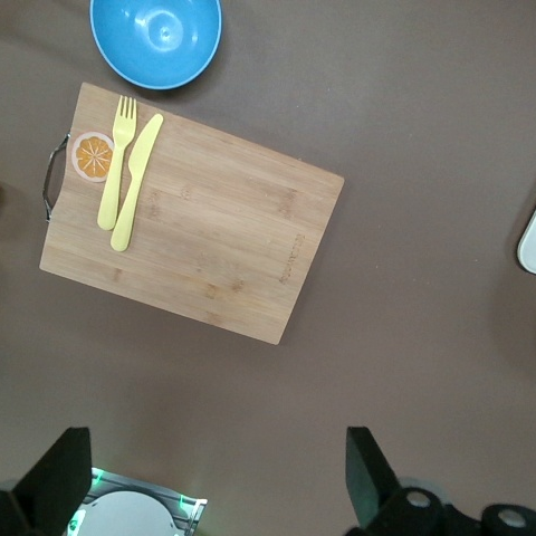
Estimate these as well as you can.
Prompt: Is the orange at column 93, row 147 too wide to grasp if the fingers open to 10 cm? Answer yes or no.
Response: no

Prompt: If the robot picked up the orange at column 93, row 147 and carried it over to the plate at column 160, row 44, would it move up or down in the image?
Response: up

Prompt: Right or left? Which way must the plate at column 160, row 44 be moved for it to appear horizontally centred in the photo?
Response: right

